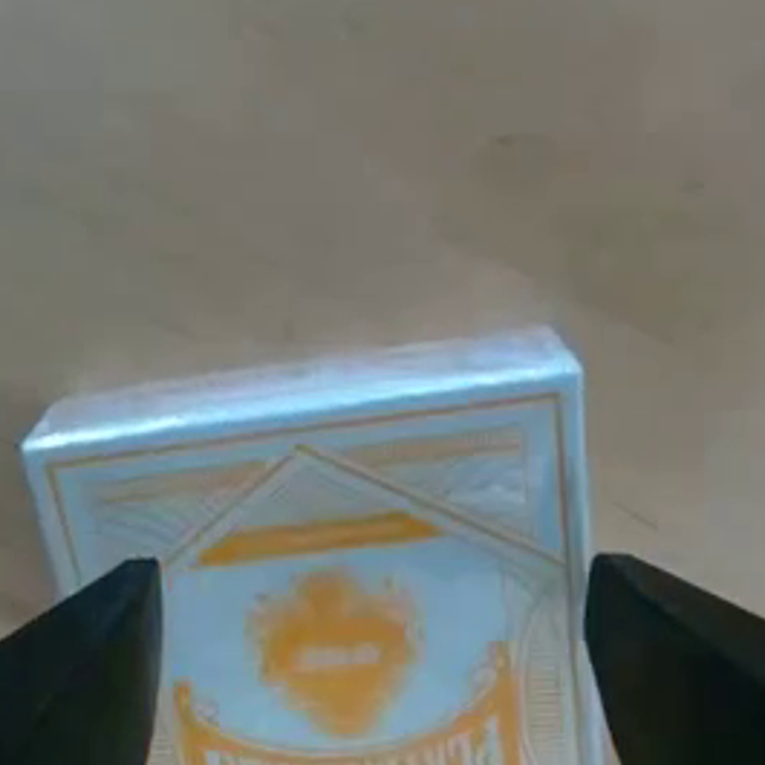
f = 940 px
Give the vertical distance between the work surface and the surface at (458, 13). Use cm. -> 0.0 cm
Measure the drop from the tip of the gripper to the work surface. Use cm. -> 2.3 cm
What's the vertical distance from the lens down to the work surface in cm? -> 12.0 cm
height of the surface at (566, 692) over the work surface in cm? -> 1.5 cm
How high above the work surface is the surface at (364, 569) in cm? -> 1.7 cm
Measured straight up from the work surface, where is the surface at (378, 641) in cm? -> 1.7 cm
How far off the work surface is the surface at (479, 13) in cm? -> 0.0 cm
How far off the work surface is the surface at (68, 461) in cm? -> 1.8 cm
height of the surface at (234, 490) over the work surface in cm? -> 1.8 cm
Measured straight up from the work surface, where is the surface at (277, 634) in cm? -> 1.8 cm
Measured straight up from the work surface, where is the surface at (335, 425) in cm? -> 1.7 cm
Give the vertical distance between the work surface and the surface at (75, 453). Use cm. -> 1.8 cm
